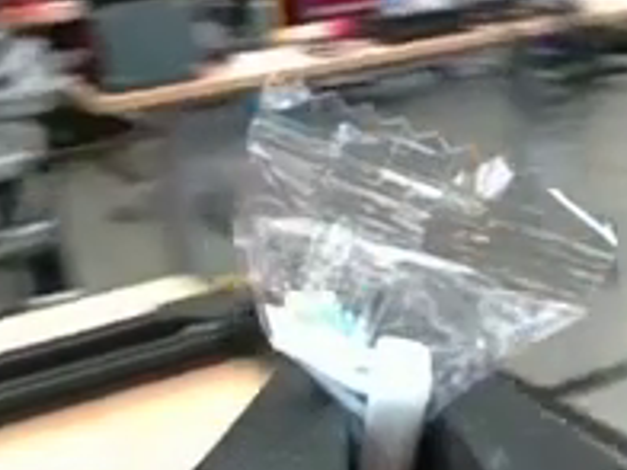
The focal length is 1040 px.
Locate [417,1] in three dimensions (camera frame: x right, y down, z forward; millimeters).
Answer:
(273, -624, 2770)

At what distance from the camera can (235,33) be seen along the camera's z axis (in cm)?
252.6

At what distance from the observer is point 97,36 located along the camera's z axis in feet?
7.028

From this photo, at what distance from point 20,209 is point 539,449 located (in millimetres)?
2221

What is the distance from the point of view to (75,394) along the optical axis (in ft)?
2.164

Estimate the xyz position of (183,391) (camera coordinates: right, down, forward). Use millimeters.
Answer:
(-84, 100, 666)

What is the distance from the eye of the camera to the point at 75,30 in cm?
228.4

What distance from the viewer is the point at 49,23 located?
7.330ft

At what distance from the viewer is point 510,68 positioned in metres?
3.011

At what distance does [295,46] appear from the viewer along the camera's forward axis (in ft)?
8.321

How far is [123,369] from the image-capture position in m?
0.675

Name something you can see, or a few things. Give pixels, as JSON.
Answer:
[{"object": "wrapper", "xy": [427, 250]}]
